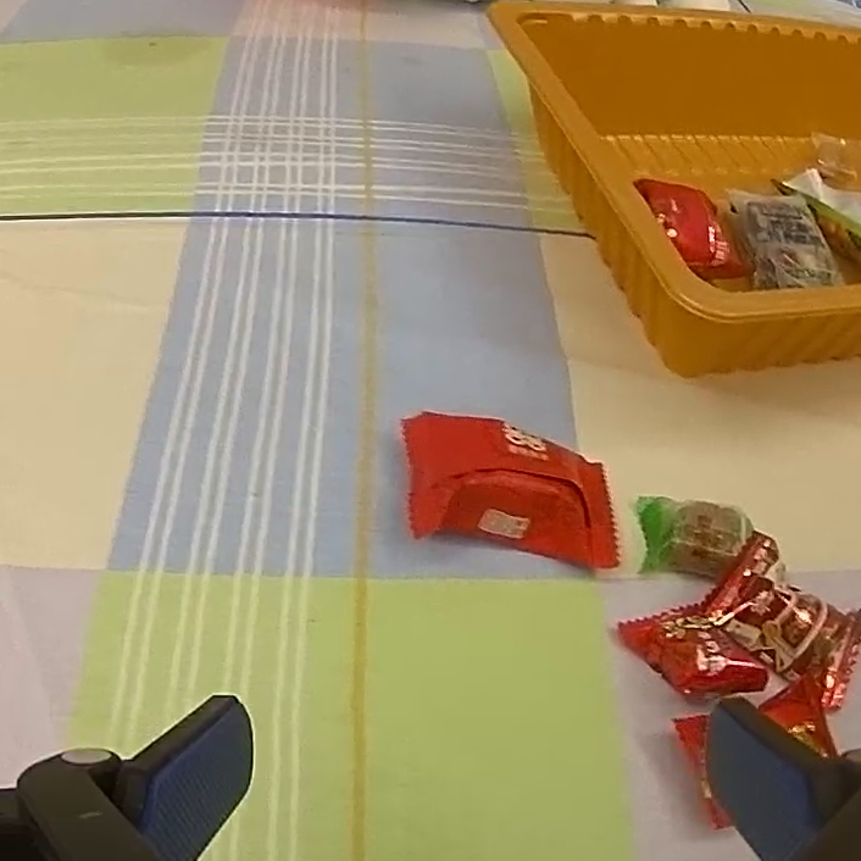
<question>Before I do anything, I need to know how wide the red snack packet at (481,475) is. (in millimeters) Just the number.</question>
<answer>34</answer>
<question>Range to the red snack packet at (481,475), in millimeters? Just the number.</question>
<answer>266</answer>
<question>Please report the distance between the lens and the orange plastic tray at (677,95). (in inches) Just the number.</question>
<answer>16.8</answer>
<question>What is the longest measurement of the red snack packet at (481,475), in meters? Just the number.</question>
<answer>0.065</answer>
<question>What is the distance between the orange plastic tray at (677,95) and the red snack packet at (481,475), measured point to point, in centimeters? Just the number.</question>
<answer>27.1</answer>
